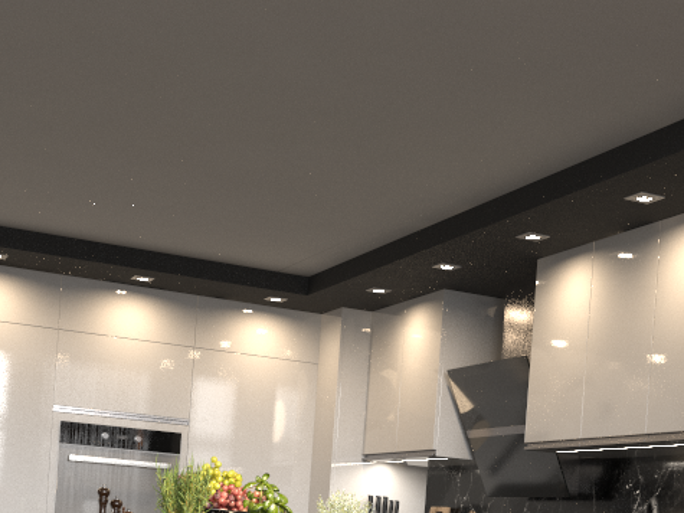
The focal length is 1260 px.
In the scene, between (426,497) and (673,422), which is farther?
(426,497)

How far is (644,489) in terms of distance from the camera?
529 centimetres

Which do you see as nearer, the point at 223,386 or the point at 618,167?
the point at 618,167

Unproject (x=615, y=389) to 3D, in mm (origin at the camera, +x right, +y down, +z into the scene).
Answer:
(1068, 506, 4911)

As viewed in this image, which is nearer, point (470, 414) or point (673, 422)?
point (673, 422)

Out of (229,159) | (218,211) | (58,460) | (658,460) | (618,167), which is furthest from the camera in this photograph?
(58,460)

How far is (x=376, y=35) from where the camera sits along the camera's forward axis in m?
3.67

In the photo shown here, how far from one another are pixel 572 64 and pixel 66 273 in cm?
375

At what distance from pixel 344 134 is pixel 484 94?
652 mm

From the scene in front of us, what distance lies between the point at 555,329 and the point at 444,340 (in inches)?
41.4

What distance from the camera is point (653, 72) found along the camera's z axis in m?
3.75

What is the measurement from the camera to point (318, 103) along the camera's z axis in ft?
13.9

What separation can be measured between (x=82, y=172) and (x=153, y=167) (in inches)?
13.1

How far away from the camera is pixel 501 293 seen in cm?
641

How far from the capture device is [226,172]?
5089mm

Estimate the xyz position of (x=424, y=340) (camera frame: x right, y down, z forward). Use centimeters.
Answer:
(42, 42, 653)

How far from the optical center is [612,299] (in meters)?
5.05

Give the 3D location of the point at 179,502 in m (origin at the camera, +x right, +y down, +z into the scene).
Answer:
(-0.51, 0.74, 3.85)

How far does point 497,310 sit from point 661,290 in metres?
1.80

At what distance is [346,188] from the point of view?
16.9ft

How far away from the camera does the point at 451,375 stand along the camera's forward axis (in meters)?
6.24

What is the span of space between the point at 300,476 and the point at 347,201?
2340 millimetres

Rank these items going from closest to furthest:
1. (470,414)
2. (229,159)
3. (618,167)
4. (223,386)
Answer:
(618,167) → (229,159) → (470,414) → (223,386)
